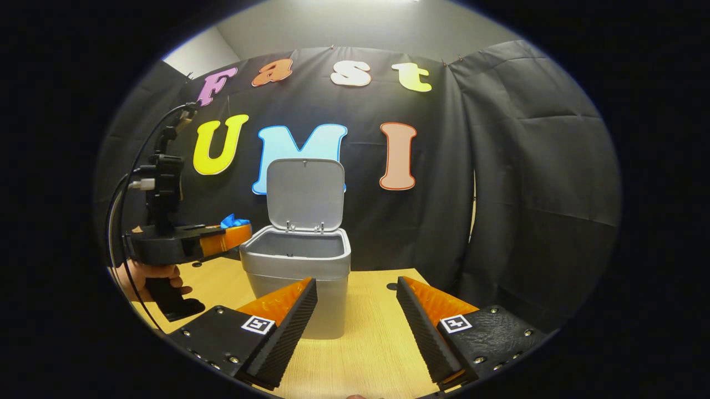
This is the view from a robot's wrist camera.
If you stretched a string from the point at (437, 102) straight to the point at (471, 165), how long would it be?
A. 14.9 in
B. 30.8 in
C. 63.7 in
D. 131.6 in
A
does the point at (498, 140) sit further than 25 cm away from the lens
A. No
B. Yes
B
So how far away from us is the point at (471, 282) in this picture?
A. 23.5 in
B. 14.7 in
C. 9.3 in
A
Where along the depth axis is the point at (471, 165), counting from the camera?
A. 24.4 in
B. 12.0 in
A
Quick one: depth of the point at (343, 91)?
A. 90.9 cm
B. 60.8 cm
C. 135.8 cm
B
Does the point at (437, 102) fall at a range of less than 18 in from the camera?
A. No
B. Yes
A
